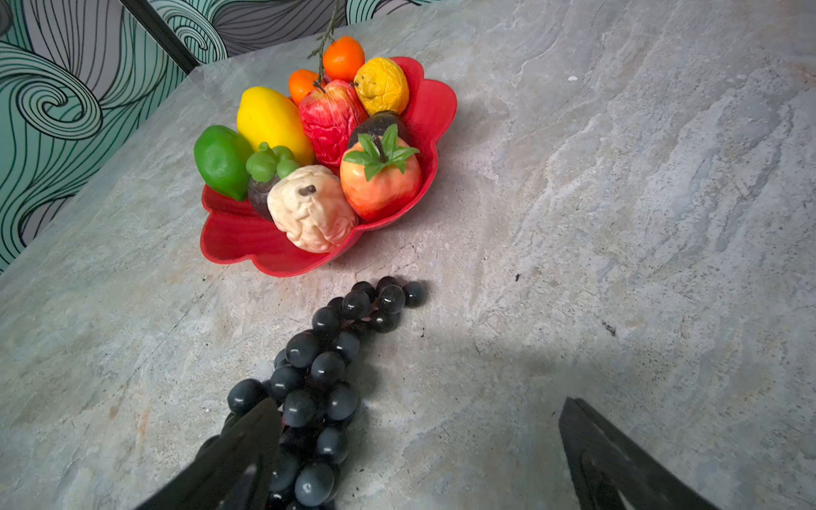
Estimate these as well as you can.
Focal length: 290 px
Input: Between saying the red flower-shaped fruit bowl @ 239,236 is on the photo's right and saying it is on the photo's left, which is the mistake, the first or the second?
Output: The first.
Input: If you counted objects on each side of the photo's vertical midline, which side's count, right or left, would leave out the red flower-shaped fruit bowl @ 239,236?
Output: Right.
